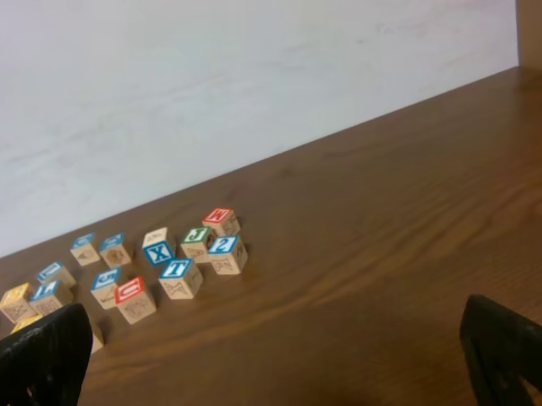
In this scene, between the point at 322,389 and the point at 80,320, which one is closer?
the point at 80,320

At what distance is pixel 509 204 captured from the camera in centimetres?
34.8

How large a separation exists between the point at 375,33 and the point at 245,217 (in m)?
0.354

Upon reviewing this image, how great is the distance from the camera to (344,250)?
0.368 metres

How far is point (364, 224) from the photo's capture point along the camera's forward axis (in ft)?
1.285

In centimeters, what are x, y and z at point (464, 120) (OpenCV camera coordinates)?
(27.6, -11.8, 51.9)

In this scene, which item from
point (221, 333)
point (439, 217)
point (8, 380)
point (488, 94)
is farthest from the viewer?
point (488, 94)

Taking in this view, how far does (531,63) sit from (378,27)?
10.58 inches

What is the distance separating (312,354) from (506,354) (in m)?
0.219

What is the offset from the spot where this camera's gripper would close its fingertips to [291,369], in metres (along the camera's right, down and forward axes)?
(0.017, 0.091, 0.181)

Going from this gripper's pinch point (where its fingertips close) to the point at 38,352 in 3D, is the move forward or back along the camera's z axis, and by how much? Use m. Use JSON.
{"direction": "back", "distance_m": 0.021}

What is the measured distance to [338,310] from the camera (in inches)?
12.12

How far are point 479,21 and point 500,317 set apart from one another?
26.12 inches

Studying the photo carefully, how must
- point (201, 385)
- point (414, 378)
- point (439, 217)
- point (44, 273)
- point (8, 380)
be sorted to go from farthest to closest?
point (44, 273), point (439, 217), point (201, 385), point (414, 378), point (8, 380)

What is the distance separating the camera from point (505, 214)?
33.9 centimetres

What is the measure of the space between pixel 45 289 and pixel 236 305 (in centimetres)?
24.2

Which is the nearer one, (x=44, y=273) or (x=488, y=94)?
(x=44, y=273)

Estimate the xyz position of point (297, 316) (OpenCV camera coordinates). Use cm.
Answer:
(2.3, 9.8, 31.5)

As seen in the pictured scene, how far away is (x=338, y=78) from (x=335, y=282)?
375 millimetres

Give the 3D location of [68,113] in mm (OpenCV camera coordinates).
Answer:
(-298, -132, 533)

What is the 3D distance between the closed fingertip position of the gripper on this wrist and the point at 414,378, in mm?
192

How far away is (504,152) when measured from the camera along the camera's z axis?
1.384 ft

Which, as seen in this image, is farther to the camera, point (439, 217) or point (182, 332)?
point (439, 217)

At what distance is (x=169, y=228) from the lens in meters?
0.521

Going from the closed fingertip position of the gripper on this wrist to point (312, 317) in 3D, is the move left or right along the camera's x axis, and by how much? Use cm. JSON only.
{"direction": "right", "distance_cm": 3.6}

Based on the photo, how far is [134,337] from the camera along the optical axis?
35.7 cm

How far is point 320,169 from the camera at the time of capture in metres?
0.526
